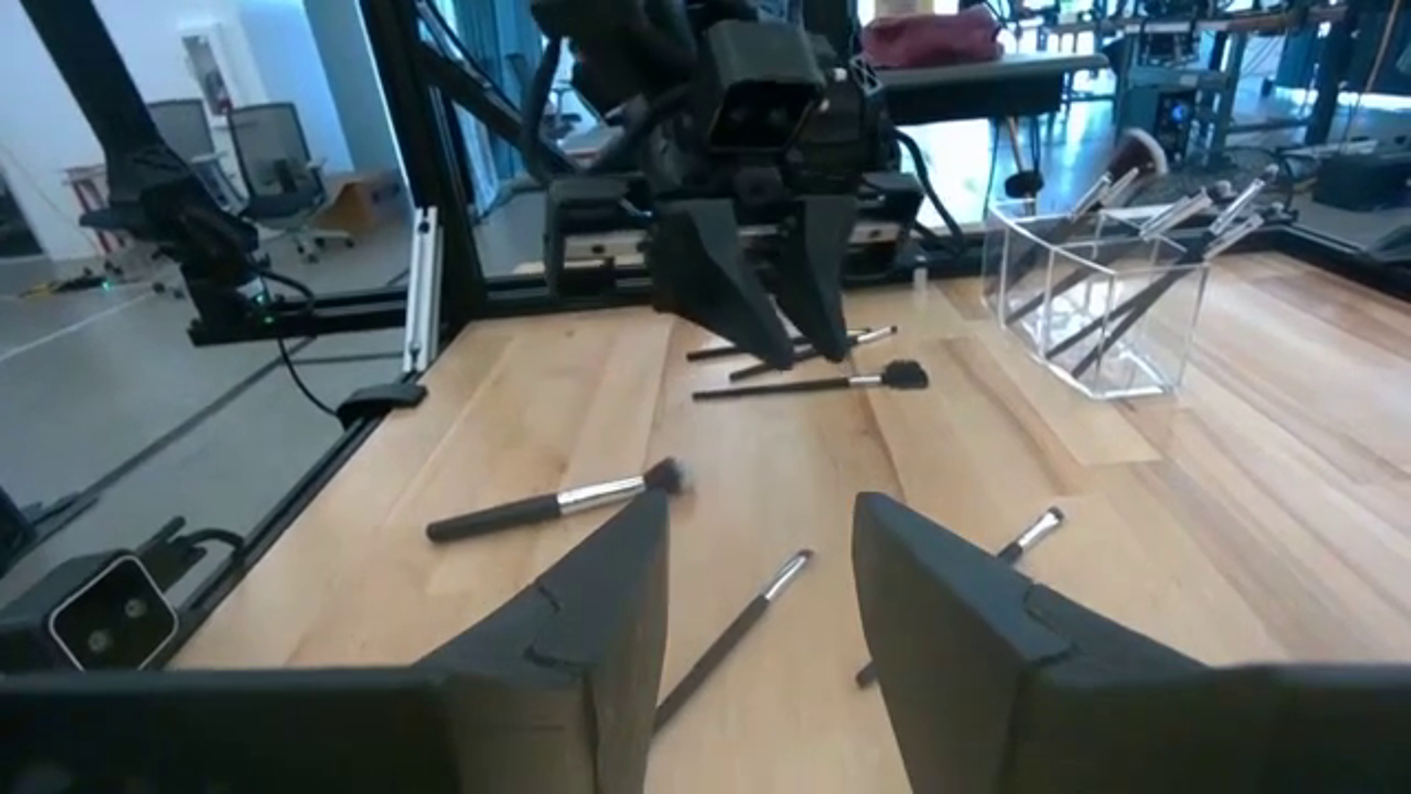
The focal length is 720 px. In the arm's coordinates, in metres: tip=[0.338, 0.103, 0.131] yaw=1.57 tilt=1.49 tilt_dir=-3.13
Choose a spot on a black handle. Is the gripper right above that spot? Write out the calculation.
Black handle: pixel (536, 508)
Spot straight below the gripper: below the image
Gap right in the image ≈ -0.110 m
Gap up in the image ≈ 0.221 m
Image right, in the arm's axes = (cos(yaw), sin(yaw)) = (cos(1.57), sin(1.57)) = (0.001, 1.000)
Image up, in the arm's axes = (-sin(yaw), cos(yaw)) = (-1.000, 0.001)
Move = gap right × image right + gap up × image up = -0.110 × (0.001, 1.000) + 0.221 × (-1.000, 0.001) = (-0.221, -0.110) m
Goal = tip + move = (0.338, 0.103) + (-0.221, -0.110) = (0.117, -0.007) m
Length of the move = √((-0.221)² + (-0.110)²) = 0.247 m
Lined up (within 0.02 m)? 0.247 ≥ 0.02, so no
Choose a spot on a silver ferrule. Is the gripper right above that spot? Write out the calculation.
Silver ferrule: pixel (585, 497)
Spot straight below the gripper: below the image
Gap right in the image ≈ -0.086 m
Gap up in the image ≈ 0.229 m
Image right, in the arm's axes = (cos(yaw), sin(yaw)) = (cos(1.57), sin(1.57)) = (0.001, 1.000)
Image up, in the arm's axes = (-sin(yaw), cos(yaw)) = (-1.000, 0.001)
Move = gap right × image right + gap up × image up = -0.086 × (0.001, 1.000) + 0.229 × (-1.000, 0.001) = (-0.229, -0.086) m
Goal = tip + move = (0.338, 0.103) + (-0.229, -0.086) = (0.109, 0.017) m
Length of the move = √((-0.229)² + (-0.086)²) = 0.245 m
Lined up (within 0.02 m)? 0.245 ≥ 0.02, so no
